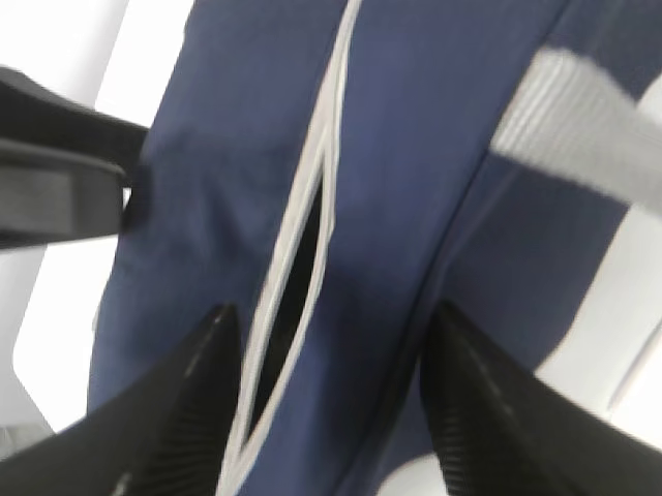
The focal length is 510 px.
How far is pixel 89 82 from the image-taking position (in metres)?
0.689

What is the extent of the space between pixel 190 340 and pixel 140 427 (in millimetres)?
27

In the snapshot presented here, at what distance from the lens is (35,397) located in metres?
0.655

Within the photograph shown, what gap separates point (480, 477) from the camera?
0.081m

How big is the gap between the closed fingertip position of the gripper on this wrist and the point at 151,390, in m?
0.049

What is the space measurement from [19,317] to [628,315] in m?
0.769

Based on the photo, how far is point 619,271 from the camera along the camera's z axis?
0.263 metres

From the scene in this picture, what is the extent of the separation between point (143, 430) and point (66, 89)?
0.715m

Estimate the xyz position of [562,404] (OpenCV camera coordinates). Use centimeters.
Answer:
(3.4, 2.6, 7.7)

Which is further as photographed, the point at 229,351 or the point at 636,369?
the point at 636,369

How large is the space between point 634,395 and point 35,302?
0.709 m

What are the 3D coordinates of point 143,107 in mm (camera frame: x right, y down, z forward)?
(-220, -140, 589)

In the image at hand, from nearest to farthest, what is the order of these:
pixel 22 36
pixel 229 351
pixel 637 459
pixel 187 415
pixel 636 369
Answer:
pixel 637 459 < pixel 187 415 < pixel 229 351 < pixel 636 369 < pixel 22 36

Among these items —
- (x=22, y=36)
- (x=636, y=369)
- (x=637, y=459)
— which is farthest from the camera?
(x=22, y=36)

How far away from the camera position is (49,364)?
2.121 ft

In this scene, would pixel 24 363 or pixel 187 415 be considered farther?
pixel 24 363

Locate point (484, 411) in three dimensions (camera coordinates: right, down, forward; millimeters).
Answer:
(23, 28, 79)

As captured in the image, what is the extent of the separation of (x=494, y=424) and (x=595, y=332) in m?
0.223

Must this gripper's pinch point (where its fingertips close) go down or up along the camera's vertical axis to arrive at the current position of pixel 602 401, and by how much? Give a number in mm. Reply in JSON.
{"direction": "down", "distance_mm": 62}

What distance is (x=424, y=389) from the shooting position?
11.5cm

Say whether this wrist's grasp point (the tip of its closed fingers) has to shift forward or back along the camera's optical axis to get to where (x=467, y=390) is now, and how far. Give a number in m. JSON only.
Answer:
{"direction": "back", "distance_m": 0.033}

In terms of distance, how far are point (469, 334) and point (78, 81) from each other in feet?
2.356

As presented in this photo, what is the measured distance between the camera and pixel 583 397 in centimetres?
26.4

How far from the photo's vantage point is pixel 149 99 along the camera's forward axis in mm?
584

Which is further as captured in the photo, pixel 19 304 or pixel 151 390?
pixel 19 304

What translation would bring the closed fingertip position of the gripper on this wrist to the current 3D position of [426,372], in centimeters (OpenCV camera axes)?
(2.2, 0.6, -0.8)

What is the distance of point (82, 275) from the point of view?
61.9cm
